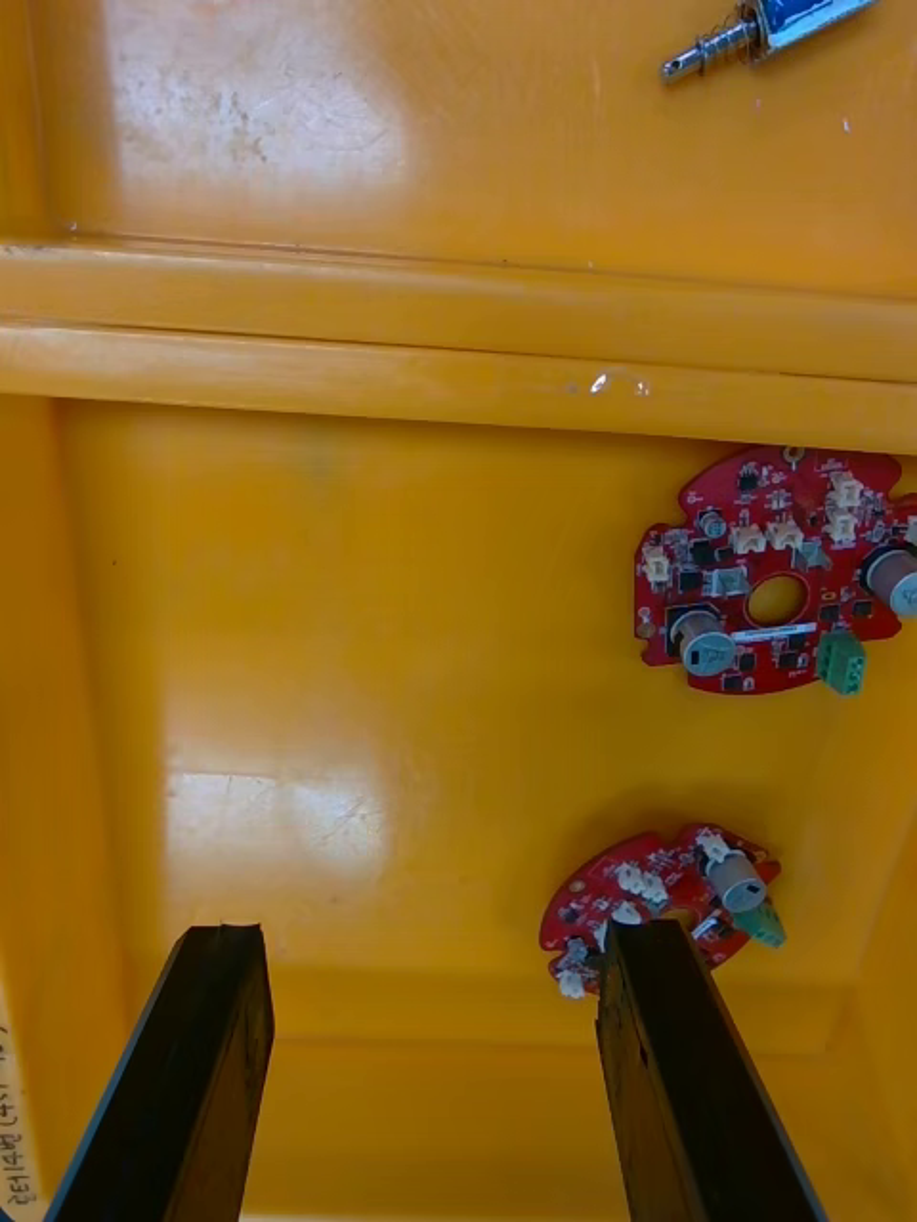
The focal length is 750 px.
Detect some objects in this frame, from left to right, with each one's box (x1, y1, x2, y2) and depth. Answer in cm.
1. yellow plastic bin: [0, 0, 917, 1222]; 15.7 cm
2. red circuit board: [539, 825, 781, 991]; 27.2 cm
3. red circuit board: [634, 447, 917, 695]; 22.2 cm

